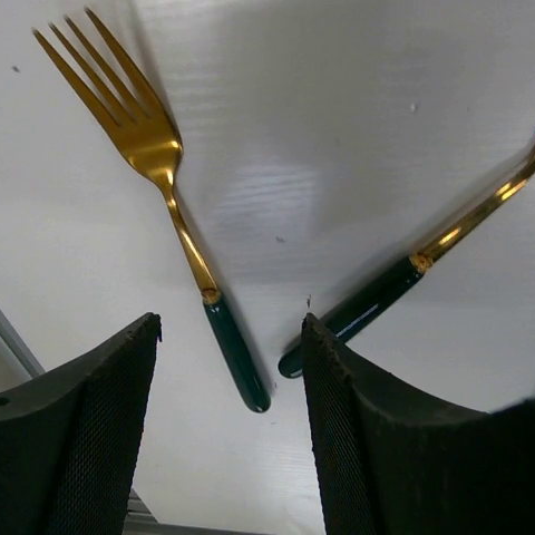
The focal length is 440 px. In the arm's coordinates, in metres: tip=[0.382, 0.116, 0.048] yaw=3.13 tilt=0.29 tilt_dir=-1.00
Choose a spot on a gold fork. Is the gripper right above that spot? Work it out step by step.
Gold fork: pixel (136, 123)
Going straight down, the gripper lands at: (244, 261)
Error right in the image ≈ -0.036 m
Error up in the image ≈ 0.056 m
Image right, in the arm's axes = (cos(yaw), sin(yaw)) = (cos(3.13), sin(3.13)) = (-1.000, 0.012)
Image up, in the arm's axes = (-sin(yaw), cos(yaw)) = (-0.012, -1.000)
Move = error right × image right + error up × image up = -0.036 × (-1.000, 0.012) + 0.056 × (-0.012, -1.000) = (0.035, -0.056) m
Goal = tip + move = (0.382, 0.116) + (0.035, -0.056) = (0.417, 0.060) m
Distance to move = √(0.035² + (-0.056)²) = 0.066 m
Lined up (within 0.02 m)? 0.066 ≥ 0.02, so no
